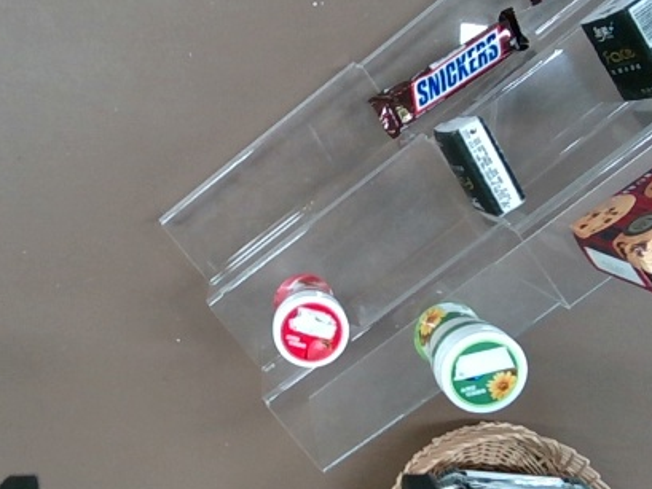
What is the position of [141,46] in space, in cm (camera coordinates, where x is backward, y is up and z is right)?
(-54.8, 17.4, -16.2)

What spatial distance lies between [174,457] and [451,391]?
34.4 centimetres

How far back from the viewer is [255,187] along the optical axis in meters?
0.580

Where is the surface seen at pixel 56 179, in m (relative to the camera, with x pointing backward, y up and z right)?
(-0.559, 0.060, -0.246)

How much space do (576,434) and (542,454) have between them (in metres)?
0.060

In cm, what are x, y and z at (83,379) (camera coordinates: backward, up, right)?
(-59.5, -13.2, -23.6)

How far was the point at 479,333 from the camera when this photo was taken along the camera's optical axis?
384 millimetres

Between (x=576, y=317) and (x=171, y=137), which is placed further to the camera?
(x=576, y=317)

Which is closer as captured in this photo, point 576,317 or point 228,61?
point 228,61

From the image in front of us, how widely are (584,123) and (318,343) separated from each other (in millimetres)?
349

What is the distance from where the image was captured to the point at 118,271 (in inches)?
22.85

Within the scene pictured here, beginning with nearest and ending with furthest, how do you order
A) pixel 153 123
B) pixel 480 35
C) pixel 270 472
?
1. pixel 480 35
2. pixel 153 123
3. pixel 270 472

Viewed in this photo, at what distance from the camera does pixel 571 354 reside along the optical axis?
63.8 centimetres

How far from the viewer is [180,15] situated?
0.547 meters

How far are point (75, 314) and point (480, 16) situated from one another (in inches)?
17.93

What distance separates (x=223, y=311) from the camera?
0.524m

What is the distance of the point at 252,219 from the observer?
58.6 cm

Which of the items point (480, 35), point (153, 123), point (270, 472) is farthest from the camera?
point (270, 472)

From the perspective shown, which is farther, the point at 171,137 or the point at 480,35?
the point at 171,137

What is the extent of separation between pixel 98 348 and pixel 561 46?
50.1cm

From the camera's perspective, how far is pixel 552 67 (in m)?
0.585

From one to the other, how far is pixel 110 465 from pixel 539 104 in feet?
1.753

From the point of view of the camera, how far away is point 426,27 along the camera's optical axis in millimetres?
571
